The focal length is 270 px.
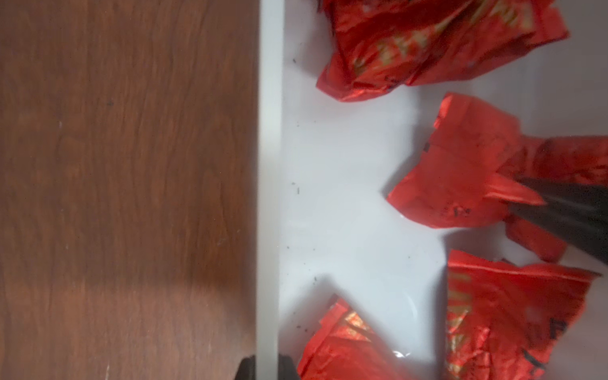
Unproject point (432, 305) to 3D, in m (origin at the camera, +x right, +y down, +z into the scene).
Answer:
(0.070, 0.061, 0.156)

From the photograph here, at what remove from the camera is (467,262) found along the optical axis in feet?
0.487

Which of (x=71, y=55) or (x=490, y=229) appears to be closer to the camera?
(x=71, y=55)

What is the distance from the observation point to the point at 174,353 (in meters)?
0.125

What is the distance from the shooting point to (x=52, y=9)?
10.9 cm

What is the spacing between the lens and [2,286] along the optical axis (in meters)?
0.105

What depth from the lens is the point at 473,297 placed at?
5.74 inches

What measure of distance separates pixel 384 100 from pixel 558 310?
124 mm

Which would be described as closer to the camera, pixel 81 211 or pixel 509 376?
pixel 81 211

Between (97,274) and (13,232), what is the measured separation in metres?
0.041

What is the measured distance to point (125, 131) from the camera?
0.117m

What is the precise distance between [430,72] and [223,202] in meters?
0.110

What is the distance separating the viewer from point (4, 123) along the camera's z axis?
0.343 feet

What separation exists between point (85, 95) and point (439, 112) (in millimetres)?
165

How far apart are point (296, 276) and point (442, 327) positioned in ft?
0.291

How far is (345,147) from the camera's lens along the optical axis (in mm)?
141

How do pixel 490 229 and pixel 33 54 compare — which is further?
pixel 490 229

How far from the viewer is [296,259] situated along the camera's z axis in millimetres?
138

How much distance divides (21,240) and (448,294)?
8.36 inches

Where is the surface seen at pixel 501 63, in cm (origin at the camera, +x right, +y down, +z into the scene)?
(8.9, -5.3, 13.9)

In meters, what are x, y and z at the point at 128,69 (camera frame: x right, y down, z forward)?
(-0.080, -0.052, 0.116)
